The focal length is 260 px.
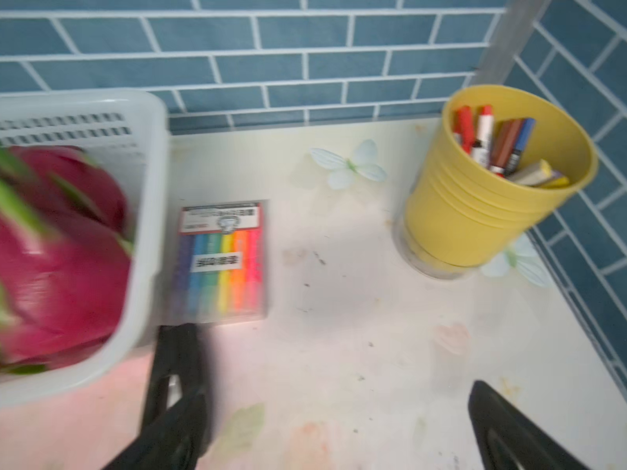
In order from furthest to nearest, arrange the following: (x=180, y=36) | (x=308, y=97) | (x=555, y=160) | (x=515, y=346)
1. (x=308, y=97)
2. (x=180, y=36)
3. (x=515, y=346)
4. (x=555, y=160)

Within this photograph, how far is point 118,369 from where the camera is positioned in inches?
10.38

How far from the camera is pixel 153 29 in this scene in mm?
349

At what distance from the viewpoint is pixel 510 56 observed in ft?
1.217

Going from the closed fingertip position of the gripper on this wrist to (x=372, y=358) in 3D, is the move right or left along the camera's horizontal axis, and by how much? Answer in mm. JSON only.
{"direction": "right", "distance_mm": 54}

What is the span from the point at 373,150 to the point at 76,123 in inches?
14.65

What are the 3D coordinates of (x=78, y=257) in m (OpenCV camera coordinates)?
(-0.151, 0.014, 0.181)

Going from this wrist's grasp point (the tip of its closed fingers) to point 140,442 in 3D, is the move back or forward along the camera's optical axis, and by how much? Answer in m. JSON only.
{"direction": "back", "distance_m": 0.023}

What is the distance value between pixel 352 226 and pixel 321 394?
18.8 cm

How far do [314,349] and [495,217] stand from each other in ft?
0.660

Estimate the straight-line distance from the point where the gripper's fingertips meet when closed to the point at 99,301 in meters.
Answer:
0.182

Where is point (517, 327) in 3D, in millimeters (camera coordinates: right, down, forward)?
(231, 97, 279)

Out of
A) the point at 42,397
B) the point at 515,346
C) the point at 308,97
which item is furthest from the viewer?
the point at 308,97

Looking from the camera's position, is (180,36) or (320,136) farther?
(320,136)

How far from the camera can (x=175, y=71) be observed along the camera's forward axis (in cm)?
38.9

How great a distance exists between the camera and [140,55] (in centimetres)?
37.1

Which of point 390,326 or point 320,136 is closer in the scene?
point 390,326

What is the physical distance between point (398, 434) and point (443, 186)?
0.693ft

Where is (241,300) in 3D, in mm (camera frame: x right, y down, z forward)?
(-76, 65, 285)

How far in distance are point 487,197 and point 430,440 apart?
0.205 m

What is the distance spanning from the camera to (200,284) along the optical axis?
292mm

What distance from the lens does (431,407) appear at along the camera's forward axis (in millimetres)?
241

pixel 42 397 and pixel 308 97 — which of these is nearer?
pixel 42 397

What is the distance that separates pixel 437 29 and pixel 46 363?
0.512 meters

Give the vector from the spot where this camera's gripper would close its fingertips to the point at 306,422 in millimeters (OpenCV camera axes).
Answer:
(-13, 106, 144)

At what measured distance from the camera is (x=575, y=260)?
328 millimetres

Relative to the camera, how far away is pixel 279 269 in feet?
1.038
